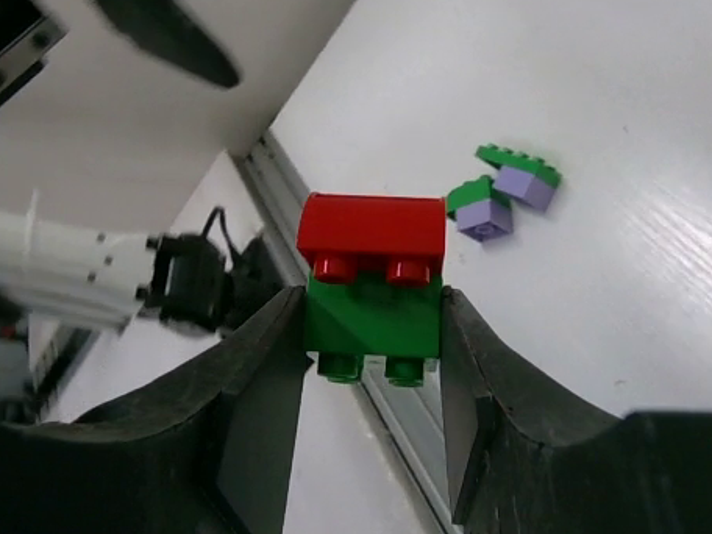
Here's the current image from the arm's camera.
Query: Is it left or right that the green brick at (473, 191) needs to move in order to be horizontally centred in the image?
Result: left
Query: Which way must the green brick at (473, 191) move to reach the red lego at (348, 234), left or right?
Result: left
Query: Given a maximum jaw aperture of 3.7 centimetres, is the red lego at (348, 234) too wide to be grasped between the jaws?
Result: no
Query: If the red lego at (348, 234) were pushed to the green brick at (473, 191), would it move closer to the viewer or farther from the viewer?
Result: farther
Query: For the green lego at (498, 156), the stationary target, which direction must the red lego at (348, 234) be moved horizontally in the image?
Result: right
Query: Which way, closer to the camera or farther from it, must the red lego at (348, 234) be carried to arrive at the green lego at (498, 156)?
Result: farther
